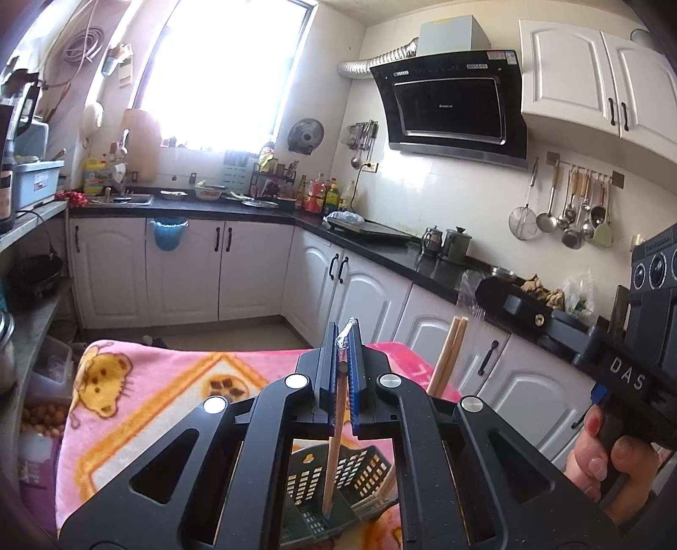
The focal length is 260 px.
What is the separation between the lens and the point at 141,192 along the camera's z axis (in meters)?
1.213

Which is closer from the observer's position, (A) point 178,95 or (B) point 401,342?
(B) point 401,342

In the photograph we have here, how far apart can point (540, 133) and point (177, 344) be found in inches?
81.43

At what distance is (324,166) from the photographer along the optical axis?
199.8cm

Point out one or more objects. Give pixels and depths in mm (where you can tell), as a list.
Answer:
- wooden chopstick (334, 440)
- pink cartoon-bear towel (140, 406): 296 mm
- dark slotted utensil basket (339, 491)
- black counter (381, 250): 1052 mm

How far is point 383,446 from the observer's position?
366 millimetres

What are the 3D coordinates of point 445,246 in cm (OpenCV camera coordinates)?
(52.0, -11.2, 119.1)

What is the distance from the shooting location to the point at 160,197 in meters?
1.175

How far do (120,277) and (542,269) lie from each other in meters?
1.992

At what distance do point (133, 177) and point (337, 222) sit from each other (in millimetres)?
1302

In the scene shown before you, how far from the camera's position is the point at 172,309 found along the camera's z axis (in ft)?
3.858

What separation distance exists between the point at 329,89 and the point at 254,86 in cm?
62.2

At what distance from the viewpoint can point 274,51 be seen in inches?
57.89

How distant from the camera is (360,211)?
72.28 inches

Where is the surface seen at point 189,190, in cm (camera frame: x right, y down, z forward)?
(-96.4, -51.6, 144.5)

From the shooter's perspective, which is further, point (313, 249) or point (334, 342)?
point (313, 249)

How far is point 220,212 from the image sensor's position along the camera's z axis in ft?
3.842

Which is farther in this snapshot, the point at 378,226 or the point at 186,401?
the point at 378,226
